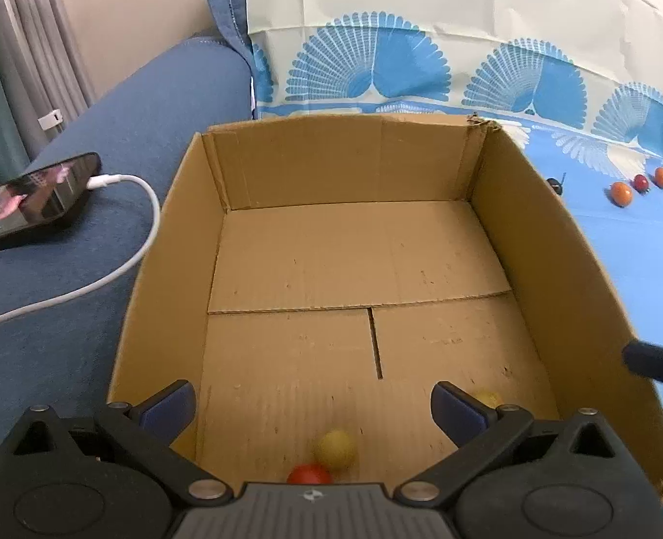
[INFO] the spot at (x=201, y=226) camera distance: 291 millimetres
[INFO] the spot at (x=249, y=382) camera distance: 253 millimetres
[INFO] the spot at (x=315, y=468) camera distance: 191 millimetres
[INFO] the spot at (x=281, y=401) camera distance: 244 millimetres
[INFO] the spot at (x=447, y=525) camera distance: 47 millimetres
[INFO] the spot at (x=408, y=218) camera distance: 363 millimetres
